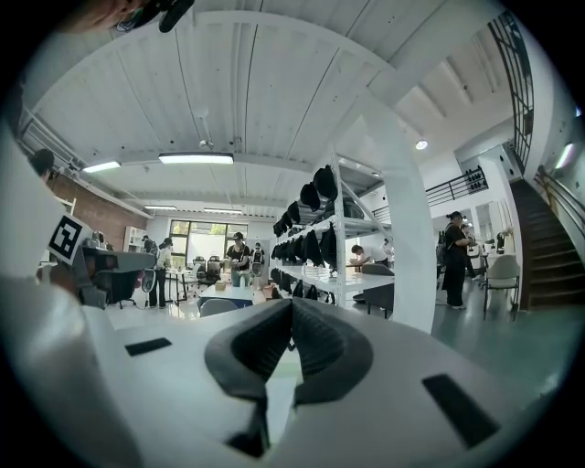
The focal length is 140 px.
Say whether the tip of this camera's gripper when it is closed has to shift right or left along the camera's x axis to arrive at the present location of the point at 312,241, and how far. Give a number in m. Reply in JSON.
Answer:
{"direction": "right", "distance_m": 0.154}

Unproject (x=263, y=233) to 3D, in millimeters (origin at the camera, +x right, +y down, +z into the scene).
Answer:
(-990, 82, 4799)

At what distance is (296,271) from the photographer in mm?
1498

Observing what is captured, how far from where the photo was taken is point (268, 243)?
500.4 cm

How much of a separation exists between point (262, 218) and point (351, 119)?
4098 mm

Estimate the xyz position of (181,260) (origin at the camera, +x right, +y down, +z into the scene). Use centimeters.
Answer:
(-376.9, 101.8, 392.7)

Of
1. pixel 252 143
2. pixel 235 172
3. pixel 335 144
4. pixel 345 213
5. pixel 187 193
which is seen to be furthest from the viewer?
pixel 187 193

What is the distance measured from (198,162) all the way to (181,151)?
63.7cm

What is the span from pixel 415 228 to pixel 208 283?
433.3 centimetres

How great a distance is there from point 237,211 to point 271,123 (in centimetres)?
289.6

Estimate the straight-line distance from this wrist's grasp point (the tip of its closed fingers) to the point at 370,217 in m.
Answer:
0.944

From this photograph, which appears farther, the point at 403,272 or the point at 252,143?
the point at 252,143

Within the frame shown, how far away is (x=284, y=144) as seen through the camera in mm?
1953

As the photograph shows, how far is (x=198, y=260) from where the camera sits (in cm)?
399.7

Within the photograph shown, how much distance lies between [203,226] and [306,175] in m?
3.768

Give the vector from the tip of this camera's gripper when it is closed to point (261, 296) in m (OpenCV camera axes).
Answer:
(-0.791, 1.696, 3.333)

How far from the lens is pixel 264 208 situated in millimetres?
4406

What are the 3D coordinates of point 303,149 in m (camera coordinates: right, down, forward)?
(0.183, -1.330, 2.046)

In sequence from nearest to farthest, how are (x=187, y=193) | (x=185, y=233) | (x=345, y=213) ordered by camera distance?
(x=345, y=213) → (x=187, y=193) → (x=185, y=233)

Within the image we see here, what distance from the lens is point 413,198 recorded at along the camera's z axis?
71.2 centimetres

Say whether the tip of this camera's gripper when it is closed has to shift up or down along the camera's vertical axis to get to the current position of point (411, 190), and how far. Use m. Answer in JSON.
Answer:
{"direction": "up", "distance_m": 0.321}

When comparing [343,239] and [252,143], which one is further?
[252,143]

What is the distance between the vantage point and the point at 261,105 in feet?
4.175

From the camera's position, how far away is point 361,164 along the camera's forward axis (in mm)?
941

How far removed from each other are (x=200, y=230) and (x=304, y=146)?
13.587 feet

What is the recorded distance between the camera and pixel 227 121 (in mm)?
1427
